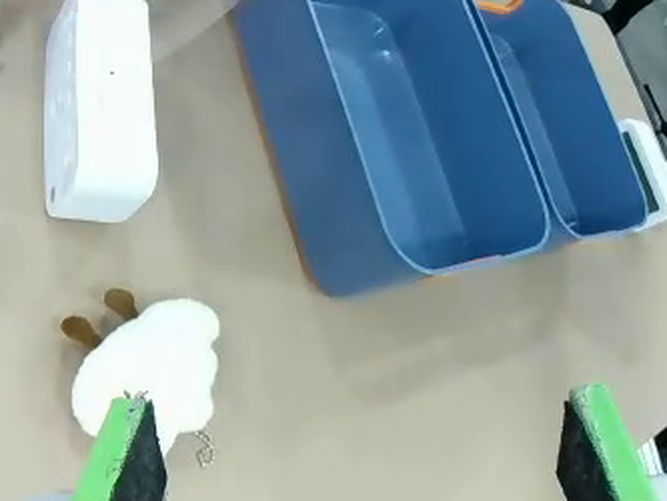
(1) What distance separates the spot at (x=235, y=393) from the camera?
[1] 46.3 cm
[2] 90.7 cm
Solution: 1
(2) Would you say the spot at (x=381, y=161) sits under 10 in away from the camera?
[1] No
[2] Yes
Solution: 1
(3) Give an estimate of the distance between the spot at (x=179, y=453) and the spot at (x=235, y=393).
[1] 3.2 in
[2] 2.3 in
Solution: 2
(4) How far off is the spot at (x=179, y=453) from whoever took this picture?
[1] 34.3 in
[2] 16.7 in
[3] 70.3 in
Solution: 2
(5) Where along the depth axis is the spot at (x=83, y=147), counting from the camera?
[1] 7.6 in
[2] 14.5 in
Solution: 2
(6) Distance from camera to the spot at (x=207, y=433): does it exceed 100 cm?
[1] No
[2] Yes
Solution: 1
